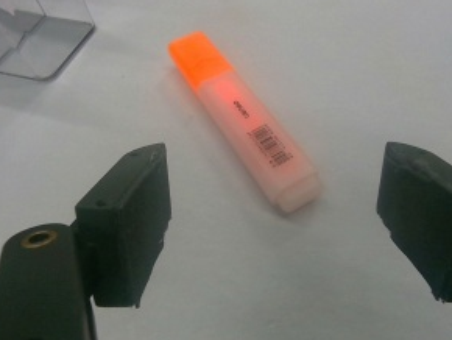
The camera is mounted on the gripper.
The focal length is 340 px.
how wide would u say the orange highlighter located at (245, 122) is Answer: Around 24 millimetres across.
